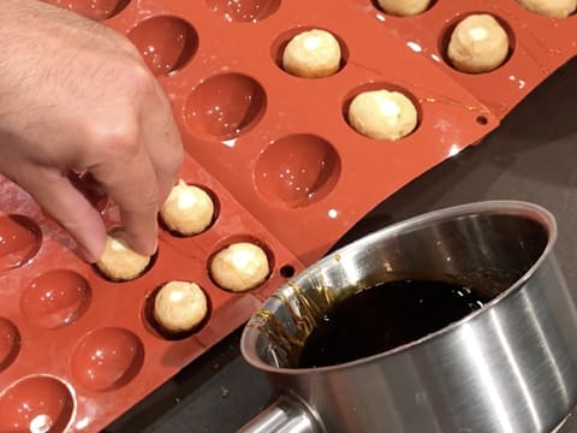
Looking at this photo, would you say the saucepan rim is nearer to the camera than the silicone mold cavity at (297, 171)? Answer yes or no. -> yes
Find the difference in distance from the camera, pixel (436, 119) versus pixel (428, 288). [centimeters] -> The gap is 13.3 centimeters.
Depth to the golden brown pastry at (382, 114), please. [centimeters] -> Around 65.0 centimeters.
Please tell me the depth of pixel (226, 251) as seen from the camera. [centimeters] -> Estimated at 62.0 centimeters.
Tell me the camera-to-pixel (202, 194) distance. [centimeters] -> Close to 64.0 centimeters.
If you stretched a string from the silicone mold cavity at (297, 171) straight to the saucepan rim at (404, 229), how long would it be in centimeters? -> Just about 16.2 centimeters.
